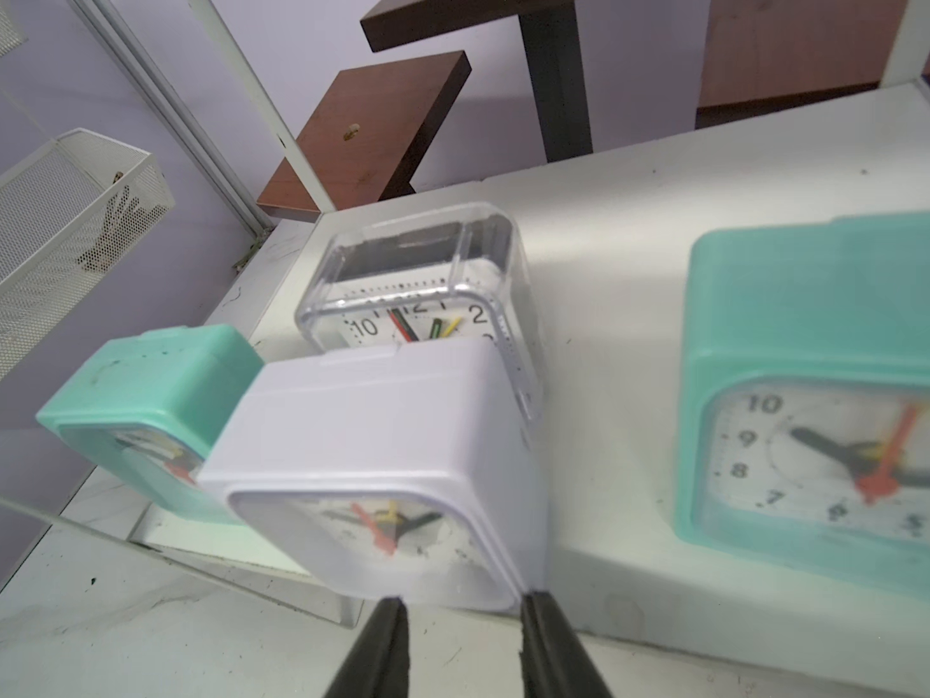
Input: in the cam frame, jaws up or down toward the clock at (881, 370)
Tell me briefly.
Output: Looks like up.
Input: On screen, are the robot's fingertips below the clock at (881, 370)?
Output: Yes.
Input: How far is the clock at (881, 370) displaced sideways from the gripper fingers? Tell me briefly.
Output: 5.3 centimeters right, approximately.
